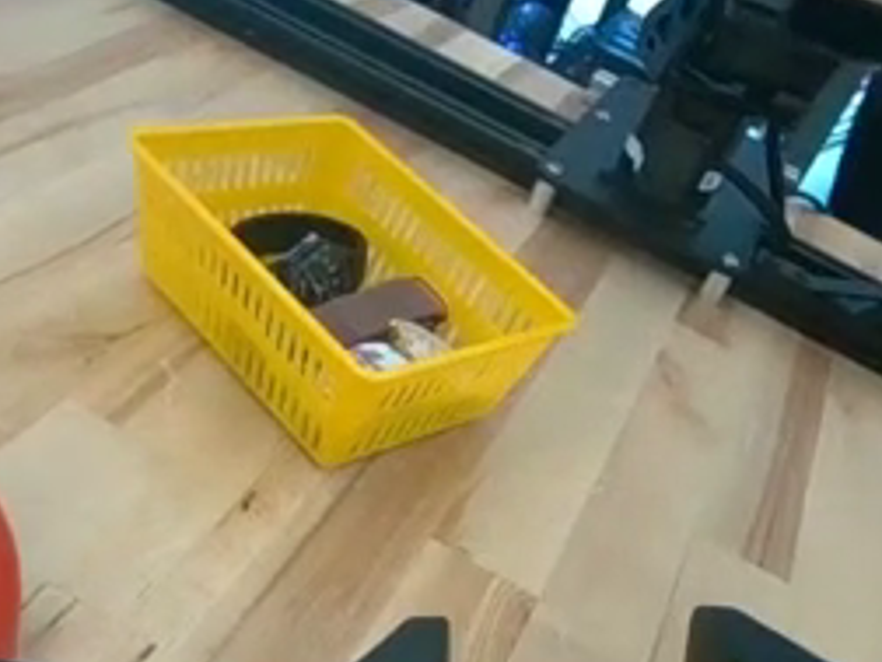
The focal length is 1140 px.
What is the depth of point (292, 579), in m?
0.366
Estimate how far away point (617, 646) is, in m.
0.397
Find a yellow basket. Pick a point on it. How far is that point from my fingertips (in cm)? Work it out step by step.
Where the fingertips would meet: at (581, 657), depth ~ 11.0 cm
Yellow basket: at (225, 173), depth ~ 46.4 cm
Ahead = object depth - fingertip depth = 46.4 - 11.0 = 35.4 cm
Right of the fingertips ~ -11.3 cm
Down from the fingertips ~ -13.6 cm
Distance = sqrt(ahead**2 + right**2 + down**2) = sqrt(35.4**2 + (-11.3)**2 + (-13.6)**2) = 39.6 cm
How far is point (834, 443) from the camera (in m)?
0.553
